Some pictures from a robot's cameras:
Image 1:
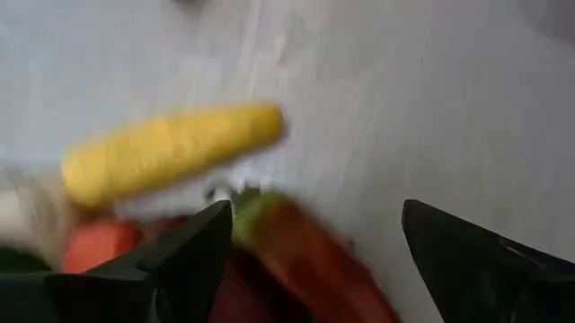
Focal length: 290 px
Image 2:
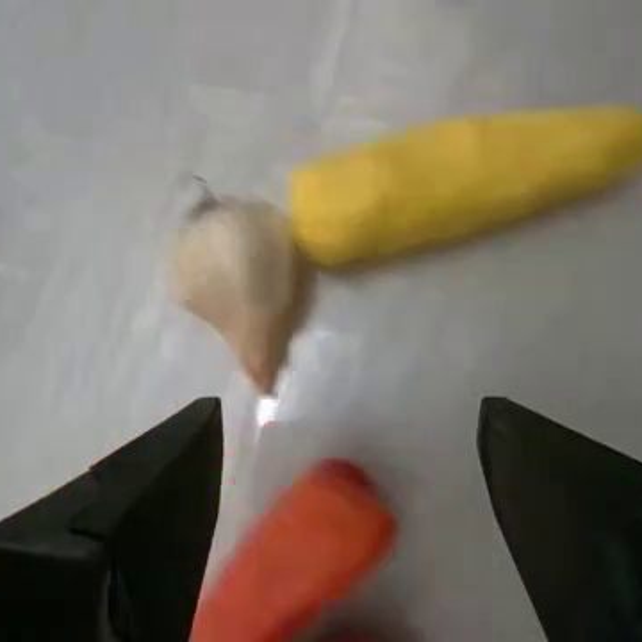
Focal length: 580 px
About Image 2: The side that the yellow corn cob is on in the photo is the right.
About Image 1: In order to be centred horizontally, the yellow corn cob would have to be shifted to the right.
